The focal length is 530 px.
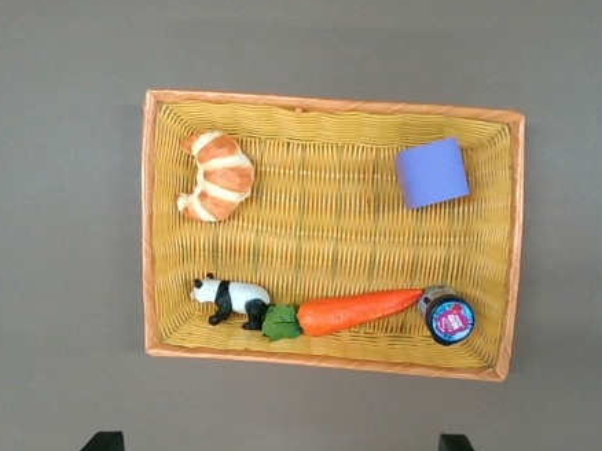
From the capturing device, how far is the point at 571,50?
23.51 inches

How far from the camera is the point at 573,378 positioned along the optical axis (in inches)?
23.86

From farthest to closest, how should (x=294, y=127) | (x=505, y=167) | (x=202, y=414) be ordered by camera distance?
(x=202, y=414)
(x=294, y=127)
(x=505, y=167)

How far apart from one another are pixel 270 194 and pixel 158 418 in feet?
1.00

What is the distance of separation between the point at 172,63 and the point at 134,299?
0.28m

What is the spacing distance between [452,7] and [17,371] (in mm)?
668

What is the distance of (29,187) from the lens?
2.097 ft

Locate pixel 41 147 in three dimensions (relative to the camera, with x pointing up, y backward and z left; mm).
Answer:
(90, -637, 303)

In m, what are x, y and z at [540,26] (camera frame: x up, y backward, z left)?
(0.220, -0.599, -0.267)

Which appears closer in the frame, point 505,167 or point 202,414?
point 505,167

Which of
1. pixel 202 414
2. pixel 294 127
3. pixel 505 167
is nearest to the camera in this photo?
pixel 505 167

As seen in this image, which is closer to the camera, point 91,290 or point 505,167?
point 505,167

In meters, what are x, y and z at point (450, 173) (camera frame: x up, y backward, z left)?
(0.051, -0.540, -0.151)

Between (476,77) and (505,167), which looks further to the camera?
(476,77)

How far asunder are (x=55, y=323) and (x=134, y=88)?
295mm

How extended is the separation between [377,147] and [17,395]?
529mm

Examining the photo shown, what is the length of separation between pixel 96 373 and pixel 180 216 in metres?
0.22

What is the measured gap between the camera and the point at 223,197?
22.81 inches

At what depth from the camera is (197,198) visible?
1.930 ft

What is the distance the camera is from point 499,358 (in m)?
0.55

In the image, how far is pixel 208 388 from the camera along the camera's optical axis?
0.63 metres

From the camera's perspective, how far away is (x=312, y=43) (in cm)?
61.5

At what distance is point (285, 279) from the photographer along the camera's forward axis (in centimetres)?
62.1
